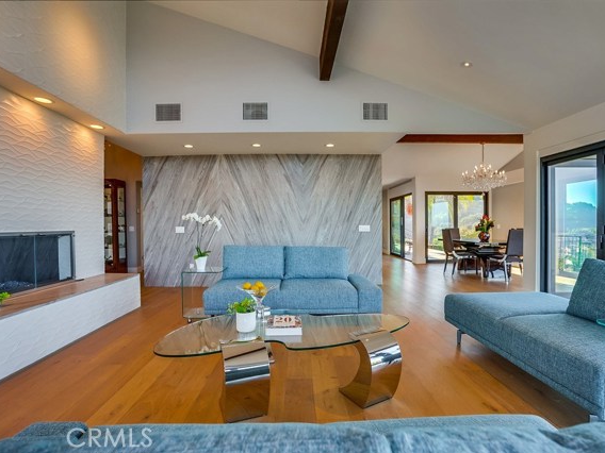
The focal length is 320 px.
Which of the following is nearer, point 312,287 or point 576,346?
point 576,346

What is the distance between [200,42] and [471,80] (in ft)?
11.8

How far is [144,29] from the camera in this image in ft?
14.5

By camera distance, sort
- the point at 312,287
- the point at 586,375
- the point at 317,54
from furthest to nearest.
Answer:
the point at 317,54
the point at 312,287
the point at 586,375

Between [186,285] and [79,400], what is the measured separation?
3.64m

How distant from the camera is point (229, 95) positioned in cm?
437

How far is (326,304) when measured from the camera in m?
3.52

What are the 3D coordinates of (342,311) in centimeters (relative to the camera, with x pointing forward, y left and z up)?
(354, -45, -94)

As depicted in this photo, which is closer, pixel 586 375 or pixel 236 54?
pixel 586 375

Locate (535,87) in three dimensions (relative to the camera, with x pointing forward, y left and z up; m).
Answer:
(3.61, -2.65, 1.58)

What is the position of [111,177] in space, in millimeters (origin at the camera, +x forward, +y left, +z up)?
(7274, 4379, 1134)

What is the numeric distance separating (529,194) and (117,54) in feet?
19.9

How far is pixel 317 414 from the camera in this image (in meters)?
1.95

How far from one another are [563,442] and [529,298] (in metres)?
2.88

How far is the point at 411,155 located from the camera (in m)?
8.28

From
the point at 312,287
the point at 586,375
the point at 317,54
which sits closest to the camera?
the point at 586,375

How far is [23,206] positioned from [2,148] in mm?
589

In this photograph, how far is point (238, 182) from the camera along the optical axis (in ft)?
19.0

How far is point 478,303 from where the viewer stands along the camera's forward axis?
2838mm

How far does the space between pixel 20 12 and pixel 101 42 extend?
3.83 feet

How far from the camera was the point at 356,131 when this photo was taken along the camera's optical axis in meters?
4.38

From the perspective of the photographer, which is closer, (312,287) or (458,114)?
(312,287)

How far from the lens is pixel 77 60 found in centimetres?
352
